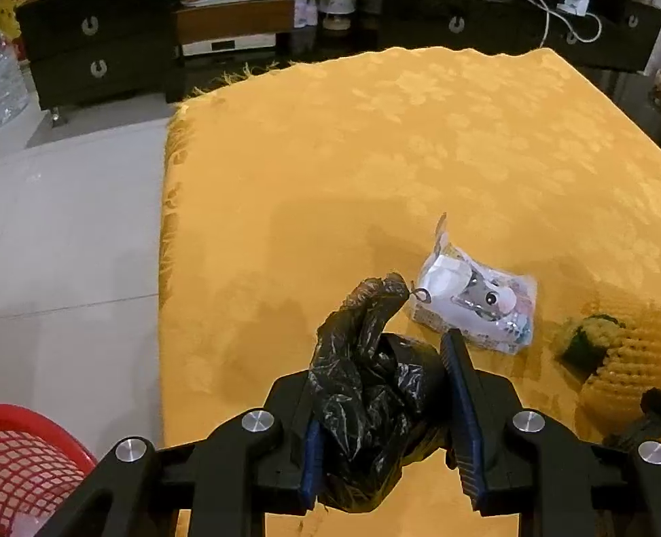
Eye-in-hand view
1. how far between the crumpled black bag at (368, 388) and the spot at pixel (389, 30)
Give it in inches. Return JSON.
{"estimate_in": 48.9}
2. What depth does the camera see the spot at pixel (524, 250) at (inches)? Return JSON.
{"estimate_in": 11.2}
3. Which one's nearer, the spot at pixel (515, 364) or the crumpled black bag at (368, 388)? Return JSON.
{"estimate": "crumpled black bag at (368, 388)"}
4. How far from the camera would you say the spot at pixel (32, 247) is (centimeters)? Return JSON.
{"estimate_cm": 79.8}
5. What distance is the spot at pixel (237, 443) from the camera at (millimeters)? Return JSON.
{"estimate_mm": 75}
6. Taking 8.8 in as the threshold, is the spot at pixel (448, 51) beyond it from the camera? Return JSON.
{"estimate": true}
